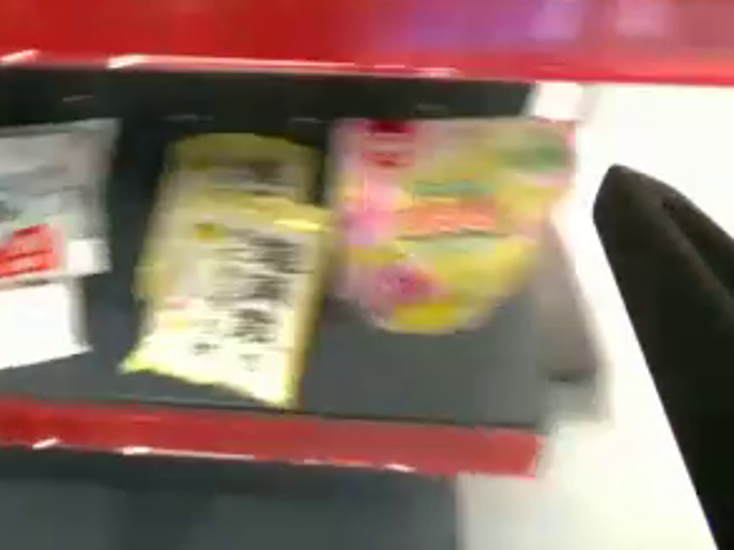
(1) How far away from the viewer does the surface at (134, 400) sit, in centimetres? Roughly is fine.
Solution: 65 cm
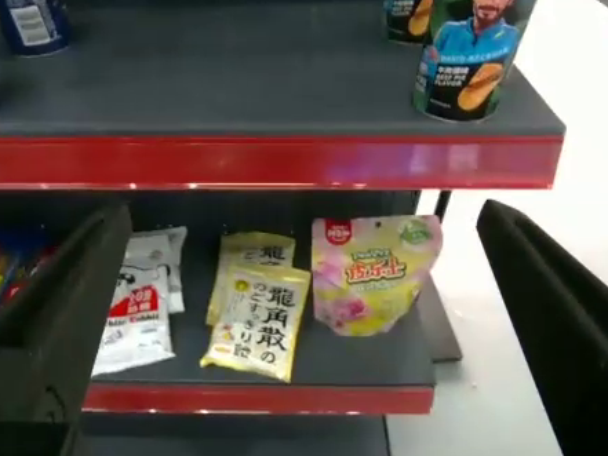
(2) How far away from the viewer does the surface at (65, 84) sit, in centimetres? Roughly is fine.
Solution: 39 cm
